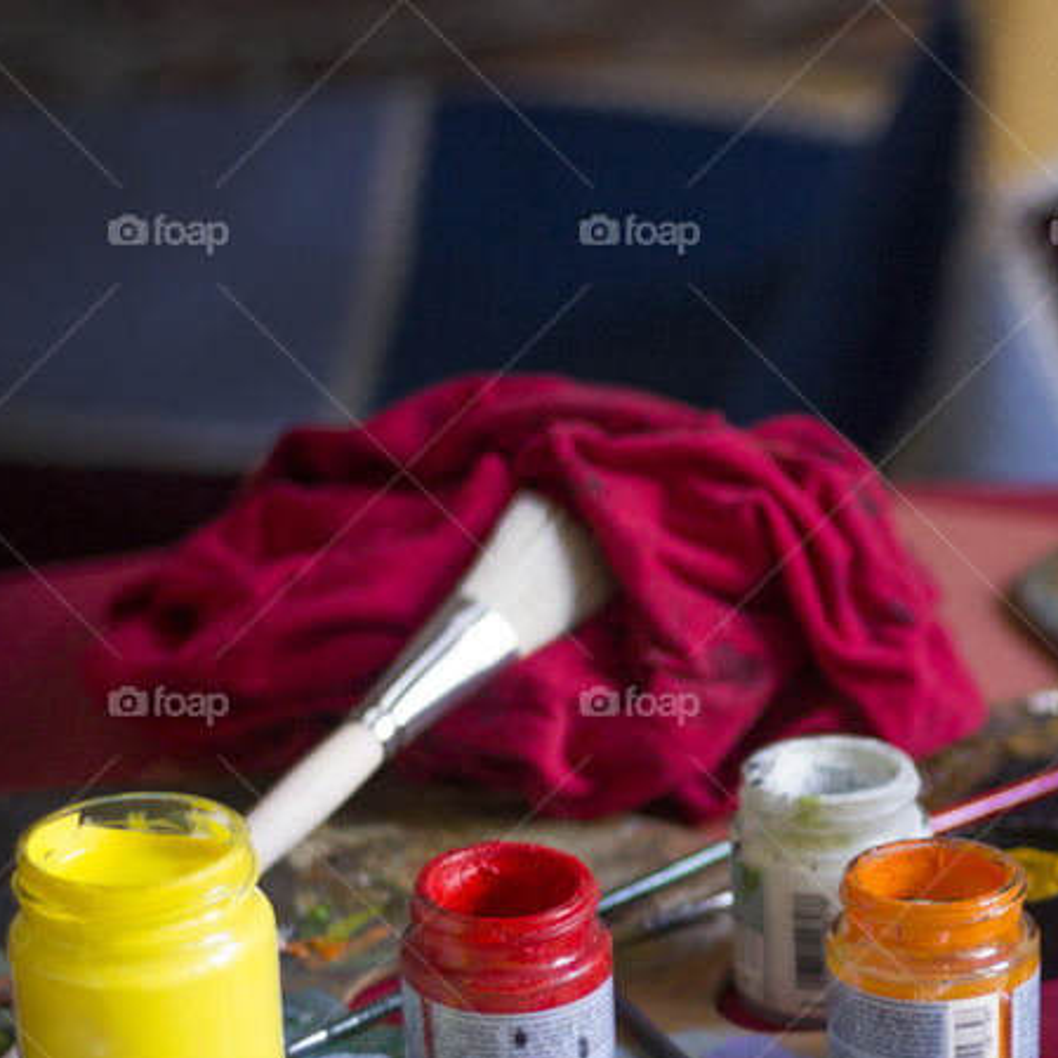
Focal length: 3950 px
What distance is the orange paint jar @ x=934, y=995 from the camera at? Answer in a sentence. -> From the lens, the orange paint jar @ x=934, y=995 is about 85.3 centimetres away.
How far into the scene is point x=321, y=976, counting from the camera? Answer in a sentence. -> By my estimate, point x=321, y=976 is 93.1 centimetres from the camera.
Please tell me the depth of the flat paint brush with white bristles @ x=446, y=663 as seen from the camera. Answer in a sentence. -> The range from the camera to the flat paint brush with white bristles @ x=446, y=663 is 99.5 centimetres.
